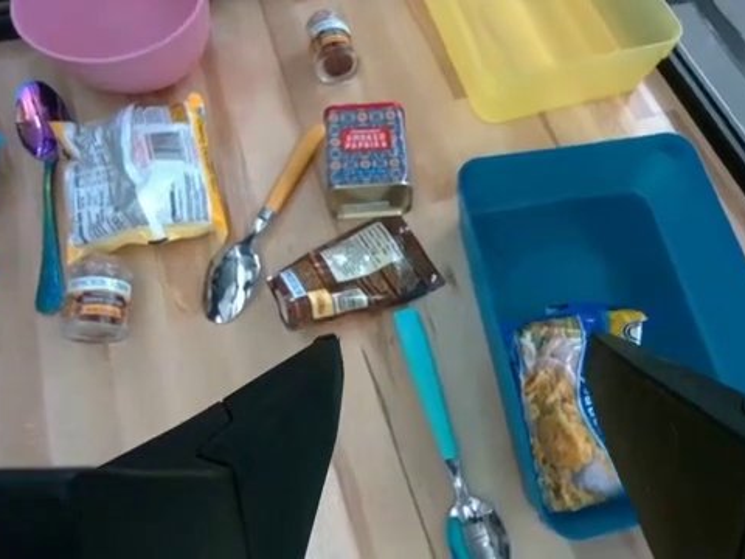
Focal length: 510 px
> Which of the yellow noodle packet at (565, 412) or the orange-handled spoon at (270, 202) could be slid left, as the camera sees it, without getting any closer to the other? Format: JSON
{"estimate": "the orange-handled spoon"}
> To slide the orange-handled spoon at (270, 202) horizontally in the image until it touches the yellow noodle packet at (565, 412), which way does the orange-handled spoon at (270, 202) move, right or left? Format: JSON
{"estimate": "right"}
